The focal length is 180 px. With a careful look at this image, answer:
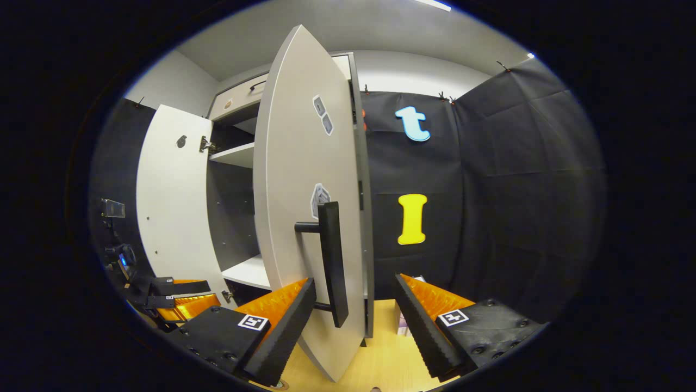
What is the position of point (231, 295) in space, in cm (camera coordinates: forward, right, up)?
(42.1, -42.2, -38.7)

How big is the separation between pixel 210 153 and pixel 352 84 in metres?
0.498

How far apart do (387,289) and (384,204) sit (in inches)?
22.28

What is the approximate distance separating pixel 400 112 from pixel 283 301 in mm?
1041

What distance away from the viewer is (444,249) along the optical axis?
2.687 ft

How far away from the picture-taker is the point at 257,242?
67.0cm

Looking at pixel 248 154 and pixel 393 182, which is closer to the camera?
pixel 248 154

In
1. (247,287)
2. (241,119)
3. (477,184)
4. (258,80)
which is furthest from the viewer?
(477,184)

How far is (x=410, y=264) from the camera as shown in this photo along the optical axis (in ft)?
2.775

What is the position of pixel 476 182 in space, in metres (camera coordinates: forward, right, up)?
(0.747, 0.690, 0.113)

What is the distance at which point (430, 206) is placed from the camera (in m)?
0.832

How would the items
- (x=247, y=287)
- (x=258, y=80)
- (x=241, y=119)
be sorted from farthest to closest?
(x=247, y=287) → (x=241, y=119) → (x=258, y=80)

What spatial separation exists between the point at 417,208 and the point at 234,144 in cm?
90.5

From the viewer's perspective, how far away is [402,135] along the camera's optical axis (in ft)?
2.776

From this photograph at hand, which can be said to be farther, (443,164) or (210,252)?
(443,164)

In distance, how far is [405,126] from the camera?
2.745 ft

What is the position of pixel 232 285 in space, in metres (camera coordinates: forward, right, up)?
(0.451, -0.423, -0.348)

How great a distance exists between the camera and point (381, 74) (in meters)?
0.888

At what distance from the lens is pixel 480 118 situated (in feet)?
2.134

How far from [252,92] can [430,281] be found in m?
1.273

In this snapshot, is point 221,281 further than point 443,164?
No

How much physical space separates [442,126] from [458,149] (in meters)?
0.181

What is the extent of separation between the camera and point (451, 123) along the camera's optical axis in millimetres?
816
